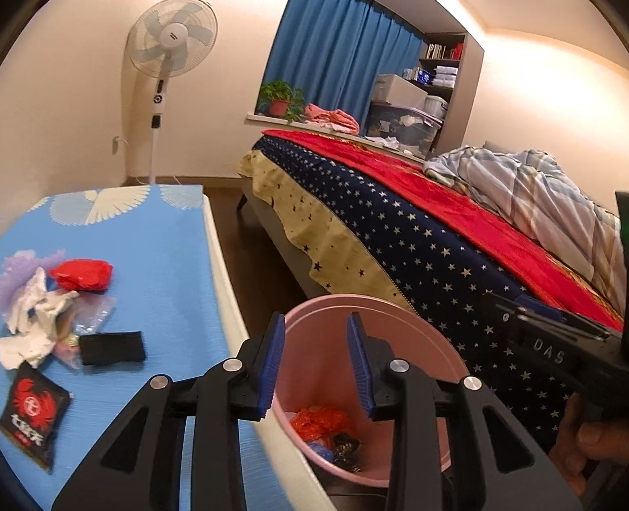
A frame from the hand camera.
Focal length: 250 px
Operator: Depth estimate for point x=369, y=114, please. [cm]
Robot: 228.5 cm
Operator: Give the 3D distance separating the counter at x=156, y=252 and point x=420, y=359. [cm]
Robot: 40.1 cm
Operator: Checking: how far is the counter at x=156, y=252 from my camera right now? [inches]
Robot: 11.5 in
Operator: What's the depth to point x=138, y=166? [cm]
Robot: 114.7 cm
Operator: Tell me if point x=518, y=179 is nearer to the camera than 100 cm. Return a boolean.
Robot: true
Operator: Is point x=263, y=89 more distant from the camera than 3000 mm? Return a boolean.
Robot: false
